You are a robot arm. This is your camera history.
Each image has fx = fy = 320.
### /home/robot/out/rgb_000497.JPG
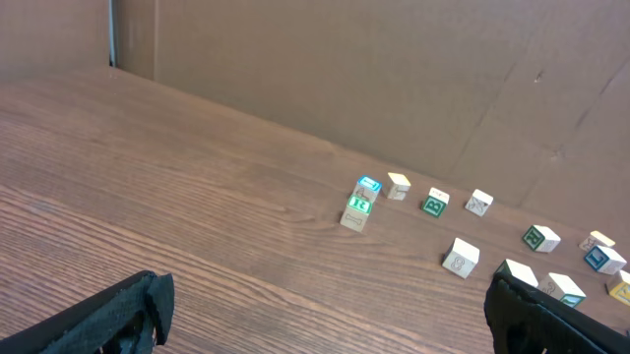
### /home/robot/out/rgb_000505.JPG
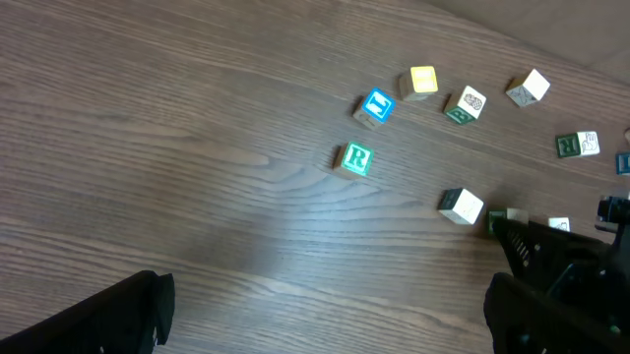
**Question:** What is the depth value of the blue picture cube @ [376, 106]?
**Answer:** 13.6 inches.

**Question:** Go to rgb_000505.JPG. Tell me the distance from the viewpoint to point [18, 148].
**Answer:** 11.7 inches.

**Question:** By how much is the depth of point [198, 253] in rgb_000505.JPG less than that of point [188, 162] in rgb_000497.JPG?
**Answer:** 4.6 inches.

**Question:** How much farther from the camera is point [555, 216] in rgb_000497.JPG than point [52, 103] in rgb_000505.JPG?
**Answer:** 11.9 inches.

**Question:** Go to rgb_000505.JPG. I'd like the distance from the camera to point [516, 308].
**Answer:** 3.0 inches.

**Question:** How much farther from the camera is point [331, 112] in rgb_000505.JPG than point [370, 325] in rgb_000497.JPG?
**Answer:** 2.9 inches.

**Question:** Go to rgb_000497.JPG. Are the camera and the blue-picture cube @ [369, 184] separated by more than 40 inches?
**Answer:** No.

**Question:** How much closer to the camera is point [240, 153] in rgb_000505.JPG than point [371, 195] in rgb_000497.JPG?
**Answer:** 4.4 inches.

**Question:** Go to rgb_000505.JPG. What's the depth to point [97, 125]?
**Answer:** 12.3 inches.

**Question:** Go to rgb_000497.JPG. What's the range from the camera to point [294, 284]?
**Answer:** 12.2 inches.

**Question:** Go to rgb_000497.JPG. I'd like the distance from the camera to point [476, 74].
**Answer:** 20.9 inches.

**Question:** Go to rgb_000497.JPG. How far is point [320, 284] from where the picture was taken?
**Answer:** 12.6 inches.

